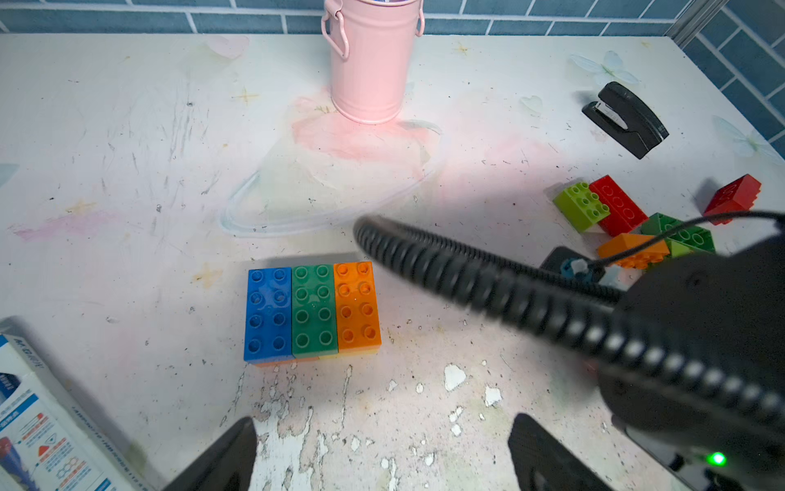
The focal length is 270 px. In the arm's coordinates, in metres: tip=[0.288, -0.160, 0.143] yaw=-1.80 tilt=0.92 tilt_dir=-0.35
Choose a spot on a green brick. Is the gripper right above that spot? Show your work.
Green brick: at (315, 333)
Where the gripper would land: (357, 410)
Offset right in the image ≈ -0.035 m
Offset up in the image ≈ 0.047 m
Image right, in the arm's axes = (cos(yaw), sin(yaw)) = (cos(-1.80), sin(-1.80)) = (-0.227, -0.974)
Image up, in the arm's axes = (-sin(yaw), cos(yaw)) = (0.974, -0.227)
Move = offset right × image right + offset up × image up = -0.035 × (-0.227, -0.974) + 0.047 × (0.974, -0.227) = (0.054, 0.023) m
Target = tip + move = (0.288, -0.160) + (0.054, 0.023) = (0.342, -0.137) m
Distance to move = √(0.054² + 0.023²) = 0.059 m
Lined up (within 0.02 m)? 0.059 ≥ 0.02, so no
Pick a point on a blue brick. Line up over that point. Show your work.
Blue brick: at (268, 300)
Where the gripper would land: (357, 410)
Offset right in the image ≈ -0.071 m
Offset up in the image ≈ 0.069 m
Image right, in the arm's axes = (cos(yaw), sin(yaw)) = (cos(-1.80), sin(-1.80)) = (-0.227, -0.974)
Image up, in the arm's axes = (-sin(yaw), cos(yaw)) = (0.974, -0.227)
Move = offset right × image right + offset up × image up = -0.071 × (-0.227, -0.974) + 0.069 × (0.974, -0.227) = (0.083, 0.053) m
Target = tip + move = (0.288, -0.160) + (0.083, 0.053) = (0.371, -0.107) m
Distance to move = √(0.083² + 0.053²) = 0.098 m
Lined up to begin with (within 0.02 m)? 0.098 ≥ 0.02, so no
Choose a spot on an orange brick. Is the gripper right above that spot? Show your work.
Orange brick: at (355, 289)
Where the gripper would land: (357, 410)
Offset right in the image ≈ -0.007 m
Offset up in the image ≈ 0.079 m
Image right, in the arm's axes = (cos(yaw), sin(yaw)) = (cos(-1.80), sin(-1.80)) = (-0.227, -0.974)
Image up, in the arm's axes = (-sin(yaw), cos(yaw)) = (0.974, -0.227)
Move = offset right × image right + offset up × image up = -0.007 × (-0.227, -0.974) + 0.079 × (0.974, -0.227) = (0.079, -0.011) m
Target = tip + move = (0.288, -0.160) + (0.079, -0.011) = (0.367, -0.171) m
Distance to move = √(0.079² + (-0.011)²) = 0.080 m
Lined up (within 0.02 m)? 0.080 ≥ 0.02, so no
